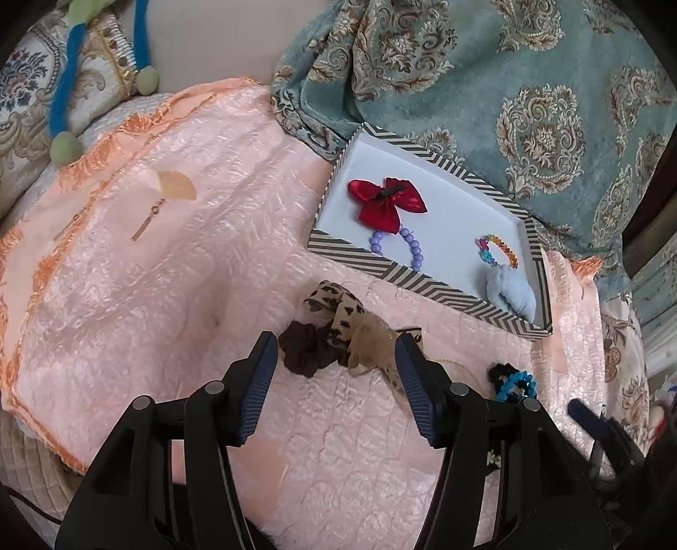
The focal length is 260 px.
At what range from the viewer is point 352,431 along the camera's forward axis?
0.173 metres

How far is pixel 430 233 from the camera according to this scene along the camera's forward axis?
0.304 meters

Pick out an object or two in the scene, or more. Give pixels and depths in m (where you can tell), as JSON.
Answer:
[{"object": "blue band", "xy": [514, 385]}, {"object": "green-blue toy", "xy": [63, 86]}, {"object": "rainbow bead bracelet", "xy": [499, 250]}, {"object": "fan-shaped gold earring", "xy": [169, 195], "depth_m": 0.238}, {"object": "quilt", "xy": [169, 296], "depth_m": 0.161}, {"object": "red bow clip", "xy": [386, 199], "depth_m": 0.282}]

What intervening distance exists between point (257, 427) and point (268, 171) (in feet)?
0.818

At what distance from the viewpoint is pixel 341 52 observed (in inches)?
10.87

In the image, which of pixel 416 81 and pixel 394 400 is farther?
pixel 416 81

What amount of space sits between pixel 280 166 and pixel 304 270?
0.439ft

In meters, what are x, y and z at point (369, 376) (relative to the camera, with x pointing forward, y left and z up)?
(0.200, -0.027, -0.081)

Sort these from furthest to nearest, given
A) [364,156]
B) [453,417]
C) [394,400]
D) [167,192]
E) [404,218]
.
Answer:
[364,156]
[404,218]
[167,192]
[394,400]
[453,417]

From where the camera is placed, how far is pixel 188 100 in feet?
1.044

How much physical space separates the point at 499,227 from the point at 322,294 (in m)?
0.337

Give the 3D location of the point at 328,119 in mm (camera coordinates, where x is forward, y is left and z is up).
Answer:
(345, 10, 240)

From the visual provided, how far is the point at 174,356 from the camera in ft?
0.493

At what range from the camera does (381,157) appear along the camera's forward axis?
0.350 meters

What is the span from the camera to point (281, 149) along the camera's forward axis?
1.009ft

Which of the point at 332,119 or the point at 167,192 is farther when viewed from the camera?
the point at 332,119

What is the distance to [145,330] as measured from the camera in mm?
144

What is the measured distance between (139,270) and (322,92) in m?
0.343
